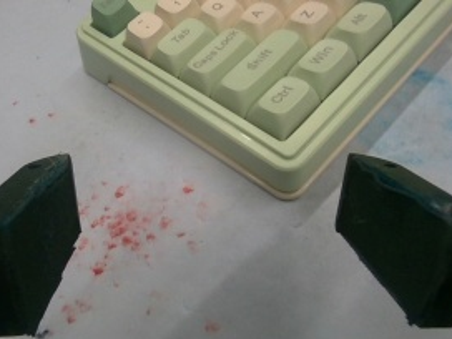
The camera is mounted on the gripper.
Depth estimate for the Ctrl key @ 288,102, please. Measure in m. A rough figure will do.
About 0.13 m.
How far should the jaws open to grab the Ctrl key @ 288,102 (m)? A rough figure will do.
About 0.02 m.
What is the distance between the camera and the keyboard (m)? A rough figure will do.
About 0.14 m.
